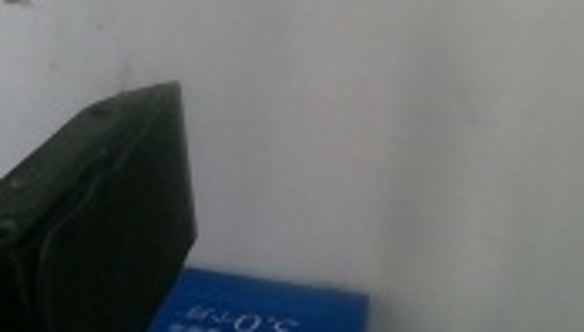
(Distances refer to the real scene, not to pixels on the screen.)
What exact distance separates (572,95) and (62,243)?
0.177 metres

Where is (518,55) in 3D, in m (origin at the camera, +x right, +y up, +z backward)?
(0.068, 0.033, -0.209)

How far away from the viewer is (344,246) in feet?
0.778

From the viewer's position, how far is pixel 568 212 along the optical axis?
0.221m

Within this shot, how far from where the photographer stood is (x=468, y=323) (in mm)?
238

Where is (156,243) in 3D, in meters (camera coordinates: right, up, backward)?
(-0.015, -0.009, -0.091)

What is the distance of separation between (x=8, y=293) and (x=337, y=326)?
0.532 feet

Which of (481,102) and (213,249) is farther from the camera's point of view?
(213,249)

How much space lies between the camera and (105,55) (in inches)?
9.10

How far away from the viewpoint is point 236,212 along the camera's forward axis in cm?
24.0

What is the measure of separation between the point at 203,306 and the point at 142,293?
0.139m

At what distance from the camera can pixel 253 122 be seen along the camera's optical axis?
22.9cm

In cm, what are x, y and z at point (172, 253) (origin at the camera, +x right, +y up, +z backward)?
(-1.4, -1.1, -9.6)

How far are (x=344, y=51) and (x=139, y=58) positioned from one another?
6.3 cm

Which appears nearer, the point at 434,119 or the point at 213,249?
the point at 434,119

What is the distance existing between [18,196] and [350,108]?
0.157 meters

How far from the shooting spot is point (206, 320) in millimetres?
218

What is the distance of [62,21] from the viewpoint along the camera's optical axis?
0.230 metres

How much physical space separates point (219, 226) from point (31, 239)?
0.574 ft

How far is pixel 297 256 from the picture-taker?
24.1 cm
